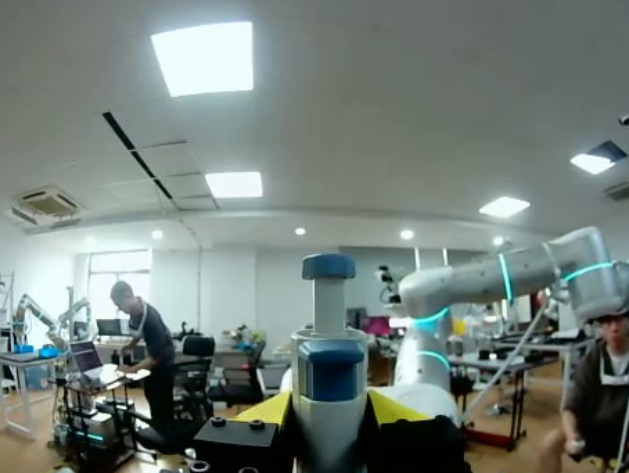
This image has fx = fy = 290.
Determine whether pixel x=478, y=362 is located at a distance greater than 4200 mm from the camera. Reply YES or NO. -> NO
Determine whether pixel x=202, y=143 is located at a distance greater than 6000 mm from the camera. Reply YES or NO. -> NO
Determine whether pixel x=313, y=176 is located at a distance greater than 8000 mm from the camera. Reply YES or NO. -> NO
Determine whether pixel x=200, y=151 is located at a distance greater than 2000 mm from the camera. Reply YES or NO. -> YES
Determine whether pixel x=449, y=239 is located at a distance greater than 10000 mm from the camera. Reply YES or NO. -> NO
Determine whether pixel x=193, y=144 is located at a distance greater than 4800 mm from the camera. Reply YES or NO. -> NO
